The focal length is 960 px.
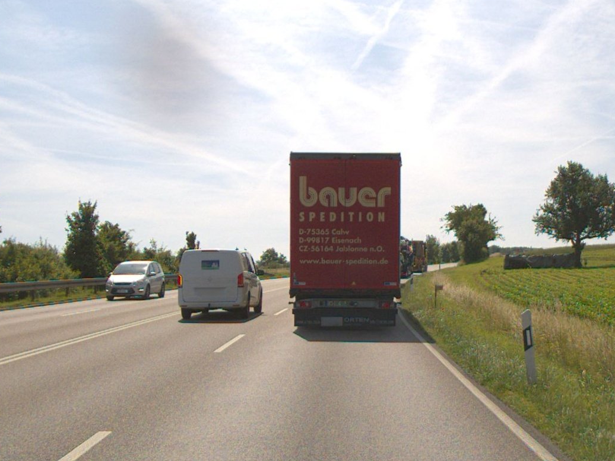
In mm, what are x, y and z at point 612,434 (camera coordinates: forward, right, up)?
(8001, 2585, -1644)

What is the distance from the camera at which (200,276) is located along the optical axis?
24890 millimetres

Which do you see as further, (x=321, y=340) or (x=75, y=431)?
(x=321, y=340)

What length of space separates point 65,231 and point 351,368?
41.8 m

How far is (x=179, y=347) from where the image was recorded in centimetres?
1771

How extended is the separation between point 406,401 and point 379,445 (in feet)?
8.66

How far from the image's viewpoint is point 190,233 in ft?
255

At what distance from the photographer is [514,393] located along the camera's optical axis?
37.3ft

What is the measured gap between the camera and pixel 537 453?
305 inches

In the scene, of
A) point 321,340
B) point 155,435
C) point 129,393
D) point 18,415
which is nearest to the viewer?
point 155,435

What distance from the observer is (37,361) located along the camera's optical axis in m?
15.4

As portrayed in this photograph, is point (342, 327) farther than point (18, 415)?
Yes

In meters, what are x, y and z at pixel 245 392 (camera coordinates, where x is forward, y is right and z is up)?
(11.41, -0.74, -1.85)

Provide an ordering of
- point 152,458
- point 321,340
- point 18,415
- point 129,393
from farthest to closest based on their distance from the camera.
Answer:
1. point 321,340
2. point 129,393
3. point 18,415
4. point 152,458

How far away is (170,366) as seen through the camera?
47.3 feet

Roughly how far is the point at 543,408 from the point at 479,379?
2.78 m

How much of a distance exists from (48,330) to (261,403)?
1328 centimetres

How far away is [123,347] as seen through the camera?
58.6 ft

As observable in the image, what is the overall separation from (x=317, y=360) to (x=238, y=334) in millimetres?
5913

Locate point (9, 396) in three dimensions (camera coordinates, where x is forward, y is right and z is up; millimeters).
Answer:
(11232, -3462, -1847)

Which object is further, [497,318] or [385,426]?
[497,318]

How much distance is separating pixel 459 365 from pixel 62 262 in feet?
125

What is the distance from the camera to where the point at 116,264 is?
59.3m
